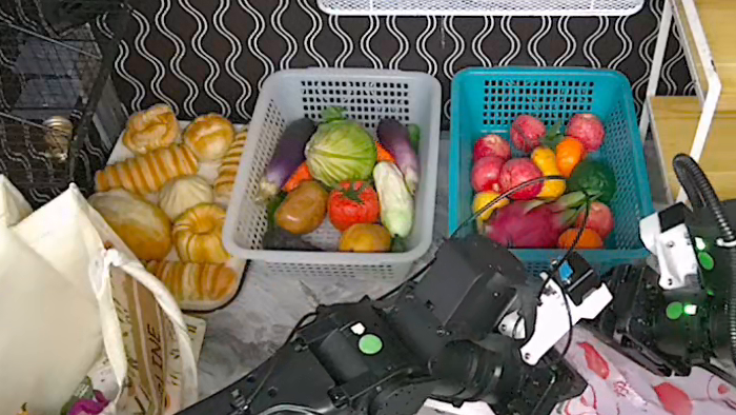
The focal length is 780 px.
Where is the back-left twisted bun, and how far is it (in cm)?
(149, 127), 118.5 cm
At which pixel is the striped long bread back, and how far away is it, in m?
(141, 174), 1.131 m
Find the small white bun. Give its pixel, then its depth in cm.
(178, 194), 109.7 cm
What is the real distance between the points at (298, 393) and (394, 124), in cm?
74.7
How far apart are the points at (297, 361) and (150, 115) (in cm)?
81.5
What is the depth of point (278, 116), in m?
1.17
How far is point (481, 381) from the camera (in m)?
0.61
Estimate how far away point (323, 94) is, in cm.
119.3
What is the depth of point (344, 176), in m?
1.10
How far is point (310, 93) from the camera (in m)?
1.19
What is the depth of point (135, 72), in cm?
118.4
